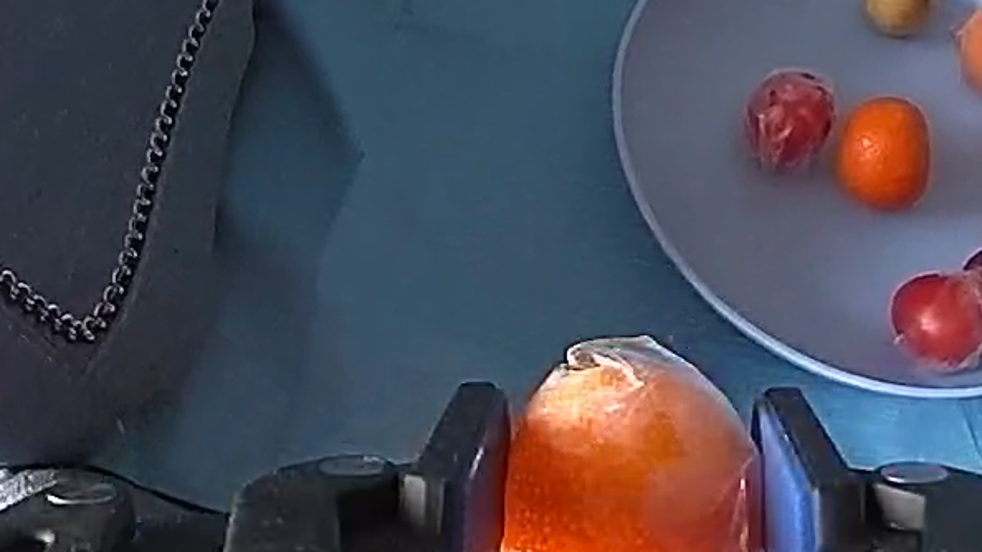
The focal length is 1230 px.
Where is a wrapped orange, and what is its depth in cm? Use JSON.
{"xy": [629, 531], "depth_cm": 13.1}
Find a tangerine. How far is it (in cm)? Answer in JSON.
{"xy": [885, 151], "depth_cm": 39.5}
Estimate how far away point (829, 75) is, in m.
0.442
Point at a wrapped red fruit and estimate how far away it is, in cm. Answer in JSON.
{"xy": [791, 118], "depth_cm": 40.2}
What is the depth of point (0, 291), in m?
0.263
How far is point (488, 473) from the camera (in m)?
0.124
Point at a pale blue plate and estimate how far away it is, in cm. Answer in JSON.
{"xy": [675, 73], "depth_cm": 41.8}
